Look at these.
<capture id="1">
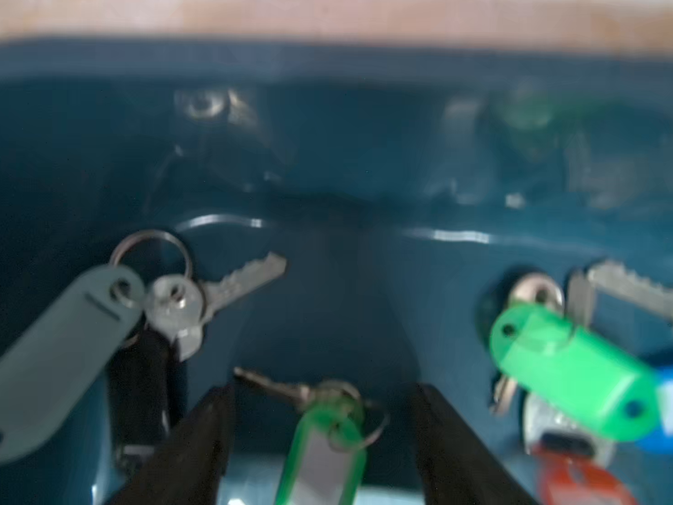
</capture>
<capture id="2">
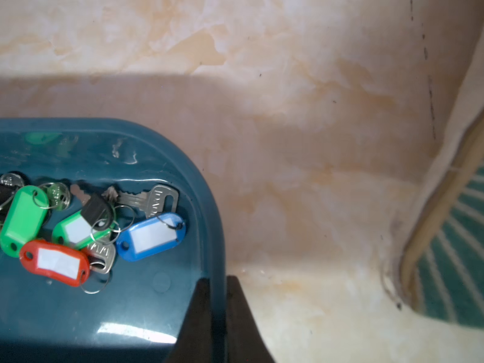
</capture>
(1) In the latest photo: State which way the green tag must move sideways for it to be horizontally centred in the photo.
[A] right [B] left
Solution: A
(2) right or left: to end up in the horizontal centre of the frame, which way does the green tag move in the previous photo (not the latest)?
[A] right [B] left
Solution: B
